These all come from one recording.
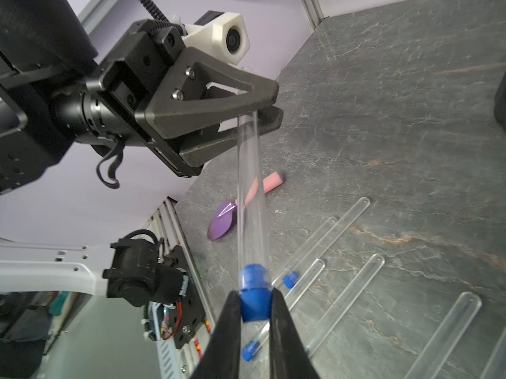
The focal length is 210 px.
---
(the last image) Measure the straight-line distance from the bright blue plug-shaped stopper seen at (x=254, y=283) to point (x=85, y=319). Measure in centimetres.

77.8

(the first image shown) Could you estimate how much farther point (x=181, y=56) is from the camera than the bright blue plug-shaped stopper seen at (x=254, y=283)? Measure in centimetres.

6.2

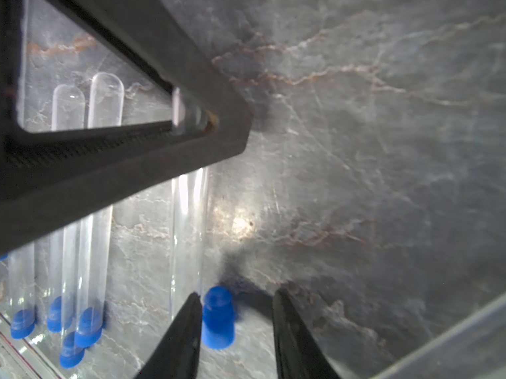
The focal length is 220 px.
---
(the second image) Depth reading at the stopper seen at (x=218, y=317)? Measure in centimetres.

10.0

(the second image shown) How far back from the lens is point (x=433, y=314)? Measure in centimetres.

8.1

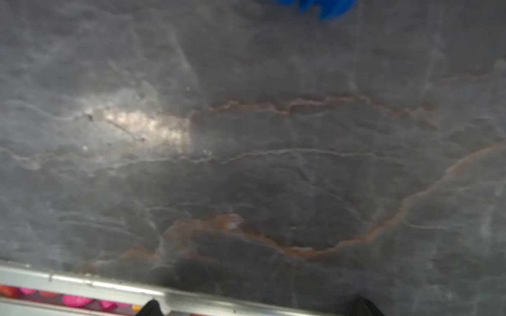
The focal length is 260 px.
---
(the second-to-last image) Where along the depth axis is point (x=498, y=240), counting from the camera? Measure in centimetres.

7.1

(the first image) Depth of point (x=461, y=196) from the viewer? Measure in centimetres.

24.0

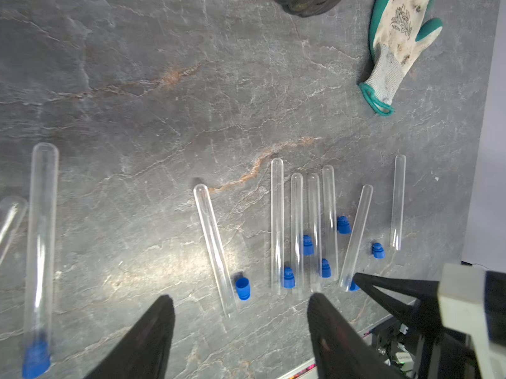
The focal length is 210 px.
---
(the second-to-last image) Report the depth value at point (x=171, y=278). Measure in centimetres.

9.2

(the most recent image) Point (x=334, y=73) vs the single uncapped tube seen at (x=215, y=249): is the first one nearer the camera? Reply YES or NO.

NO.

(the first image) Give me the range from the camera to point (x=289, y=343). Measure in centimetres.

6.5

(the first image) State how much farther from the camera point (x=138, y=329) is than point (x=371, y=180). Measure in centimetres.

14.5

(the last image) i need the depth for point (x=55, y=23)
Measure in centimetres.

13.4

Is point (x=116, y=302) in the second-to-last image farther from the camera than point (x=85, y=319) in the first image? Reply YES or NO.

NO.

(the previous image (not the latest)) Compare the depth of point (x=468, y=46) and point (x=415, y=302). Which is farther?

point (x=415, y=302)

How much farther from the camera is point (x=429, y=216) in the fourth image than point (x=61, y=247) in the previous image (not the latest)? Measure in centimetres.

35.9

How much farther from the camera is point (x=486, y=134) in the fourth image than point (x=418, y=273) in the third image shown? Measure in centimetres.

43.2

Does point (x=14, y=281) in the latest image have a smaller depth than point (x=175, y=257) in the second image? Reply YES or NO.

NO.

